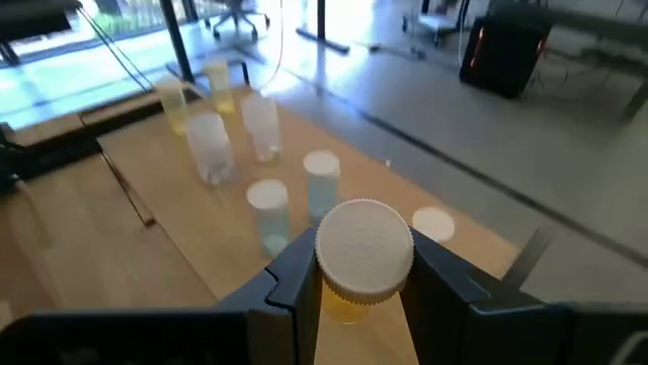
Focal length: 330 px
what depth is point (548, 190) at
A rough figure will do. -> 1.7 m
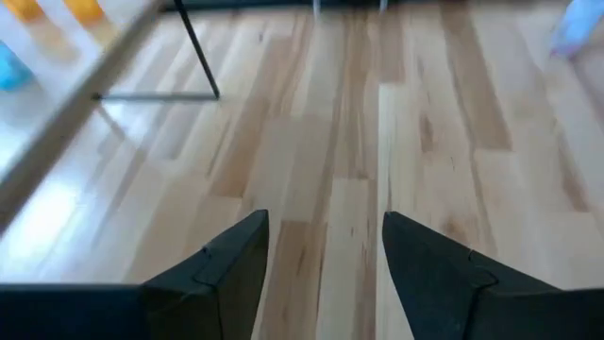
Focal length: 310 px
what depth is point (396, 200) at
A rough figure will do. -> 0.3 m
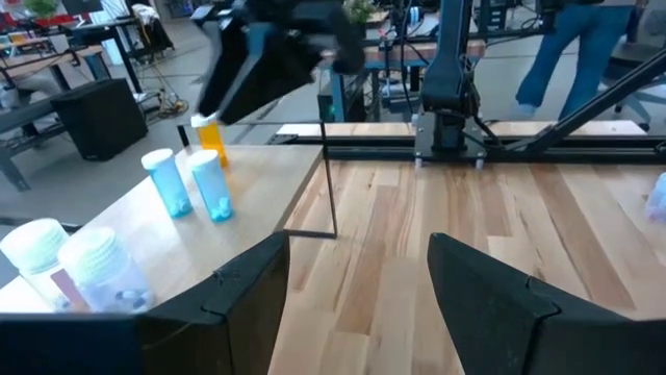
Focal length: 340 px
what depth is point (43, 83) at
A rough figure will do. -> 3.1 m
